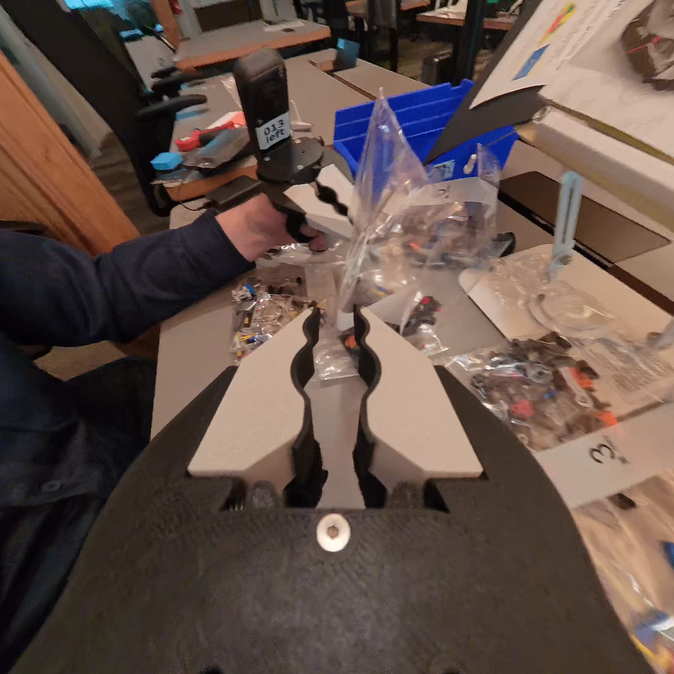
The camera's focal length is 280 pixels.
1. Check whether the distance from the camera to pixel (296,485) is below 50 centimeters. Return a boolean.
true
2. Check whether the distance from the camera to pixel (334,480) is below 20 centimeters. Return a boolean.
false
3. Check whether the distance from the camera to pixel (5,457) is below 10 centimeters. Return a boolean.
false
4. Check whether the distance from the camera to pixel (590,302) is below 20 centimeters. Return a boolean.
false
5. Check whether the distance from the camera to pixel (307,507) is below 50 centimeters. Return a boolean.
true
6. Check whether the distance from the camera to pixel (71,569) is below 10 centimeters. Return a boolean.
false
